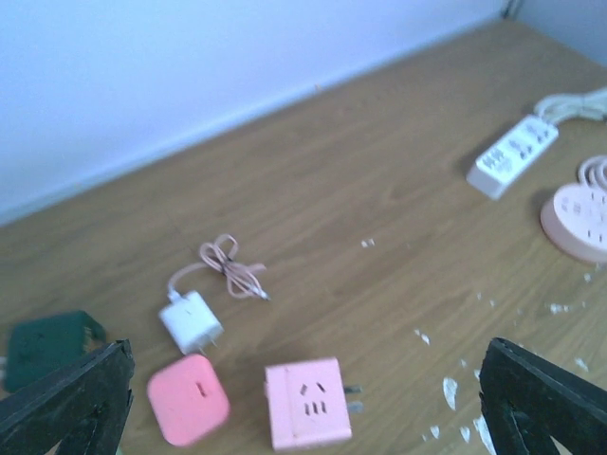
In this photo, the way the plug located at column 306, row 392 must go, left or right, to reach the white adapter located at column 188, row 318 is left.
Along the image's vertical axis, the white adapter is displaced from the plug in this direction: up.
